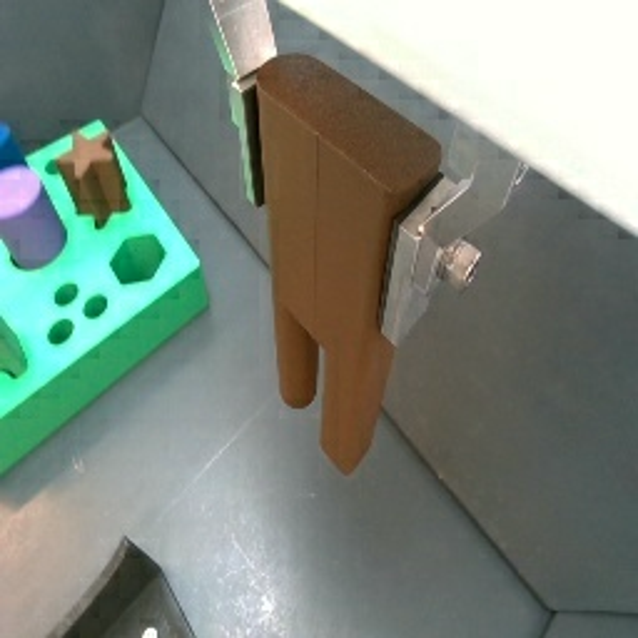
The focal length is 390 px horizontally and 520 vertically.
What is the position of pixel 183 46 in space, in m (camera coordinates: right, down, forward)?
(-0.165, -0.264, 0.497)

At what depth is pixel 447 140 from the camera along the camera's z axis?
1.056 feet

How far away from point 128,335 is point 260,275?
0.474 feet

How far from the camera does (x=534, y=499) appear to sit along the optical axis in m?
0.293

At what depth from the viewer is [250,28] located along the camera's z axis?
12.5cm

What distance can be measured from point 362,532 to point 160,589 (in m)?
0.159

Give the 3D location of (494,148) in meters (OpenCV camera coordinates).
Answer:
(0.041, -0.028, 0.086)

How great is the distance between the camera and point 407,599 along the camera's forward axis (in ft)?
0.977

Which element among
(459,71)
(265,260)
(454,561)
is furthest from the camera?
(265,260)

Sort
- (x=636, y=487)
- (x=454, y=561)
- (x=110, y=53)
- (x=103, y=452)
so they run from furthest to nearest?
(x=110, y=53), (x=103, y=452), (x=454, y=561), (x=636, y=487)

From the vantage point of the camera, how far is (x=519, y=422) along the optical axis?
29.8cm

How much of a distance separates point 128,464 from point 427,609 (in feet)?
0.859

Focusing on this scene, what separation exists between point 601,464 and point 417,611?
6.09 inches

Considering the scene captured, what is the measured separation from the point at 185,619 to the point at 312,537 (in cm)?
10.4

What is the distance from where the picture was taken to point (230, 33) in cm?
12.2

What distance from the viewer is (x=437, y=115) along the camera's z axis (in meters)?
0.326

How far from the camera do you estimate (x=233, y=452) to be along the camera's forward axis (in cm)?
34.5

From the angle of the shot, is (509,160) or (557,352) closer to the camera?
(509,160)

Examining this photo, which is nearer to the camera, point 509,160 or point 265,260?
point 509,160

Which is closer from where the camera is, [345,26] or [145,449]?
[345,26]

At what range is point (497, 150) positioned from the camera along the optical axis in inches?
3.37

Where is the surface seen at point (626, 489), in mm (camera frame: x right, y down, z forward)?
(215, 87, 263)

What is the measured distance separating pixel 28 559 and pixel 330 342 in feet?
0.994
